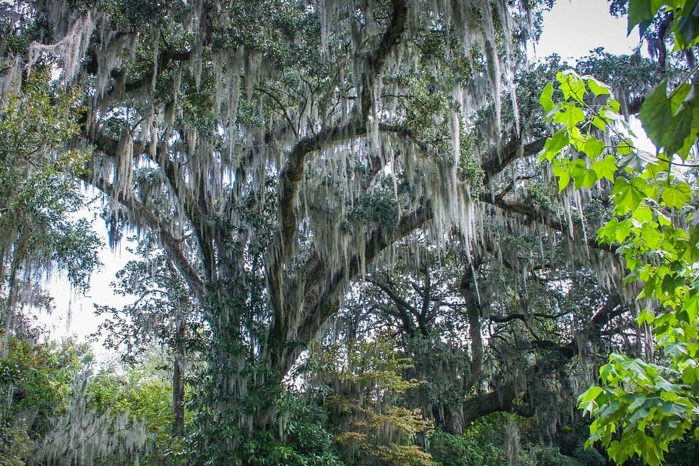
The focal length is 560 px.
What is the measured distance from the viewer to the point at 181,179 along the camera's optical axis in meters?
10.3

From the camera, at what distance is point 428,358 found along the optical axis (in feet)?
48.6

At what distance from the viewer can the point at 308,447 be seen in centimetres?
1104

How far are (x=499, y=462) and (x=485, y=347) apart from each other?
123 inches

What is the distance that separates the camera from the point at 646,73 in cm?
982

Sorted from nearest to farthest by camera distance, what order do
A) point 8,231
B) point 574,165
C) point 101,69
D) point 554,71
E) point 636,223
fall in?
point 574,165, point 636,223, point 8,231, point 101,69, point 554,71

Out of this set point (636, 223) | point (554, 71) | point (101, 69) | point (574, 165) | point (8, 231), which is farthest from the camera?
point (554, 71)

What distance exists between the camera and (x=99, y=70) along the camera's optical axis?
8109 mm

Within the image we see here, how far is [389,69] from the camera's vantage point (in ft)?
30.6

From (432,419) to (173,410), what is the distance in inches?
272

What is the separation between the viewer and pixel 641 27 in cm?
74

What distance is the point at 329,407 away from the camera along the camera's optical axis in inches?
495

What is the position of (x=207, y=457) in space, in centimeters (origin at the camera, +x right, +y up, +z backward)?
(-269, -424, -1042)

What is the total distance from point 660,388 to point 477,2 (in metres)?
6.92

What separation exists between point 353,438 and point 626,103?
8.47 metres

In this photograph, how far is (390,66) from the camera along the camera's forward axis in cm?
918

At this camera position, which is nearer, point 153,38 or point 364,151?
point 153,38

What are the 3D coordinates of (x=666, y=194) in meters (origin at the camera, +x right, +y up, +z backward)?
(0.75, 0.09, -1.34)

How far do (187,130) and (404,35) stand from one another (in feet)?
13.6

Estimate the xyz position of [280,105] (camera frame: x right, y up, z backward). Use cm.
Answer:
(-124, 228, -1011)

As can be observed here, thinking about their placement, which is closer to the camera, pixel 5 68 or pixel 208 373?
pixel 5 68

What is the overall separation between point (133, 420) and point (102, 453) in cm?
191

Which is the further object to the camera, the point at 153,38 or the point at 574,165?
the point at 153,38
